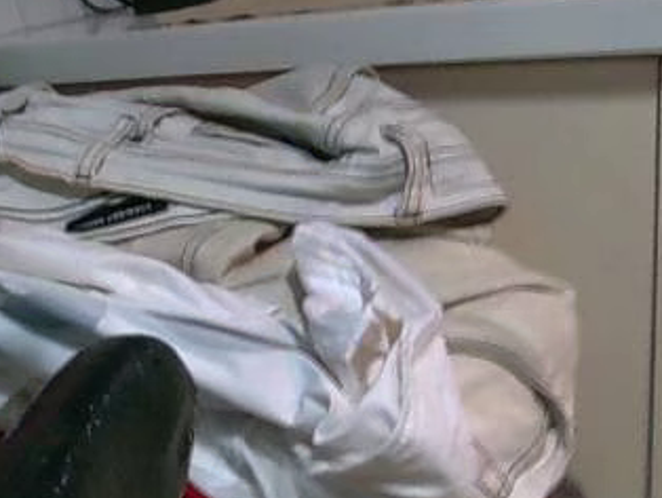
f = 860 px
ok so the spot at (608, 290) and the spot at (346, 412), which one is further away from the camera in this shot The spot at (608, 290).
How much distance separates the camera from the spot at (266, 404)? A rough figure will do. ~0.30m.
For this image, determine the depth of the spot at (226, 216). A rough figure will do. ~0.42m.
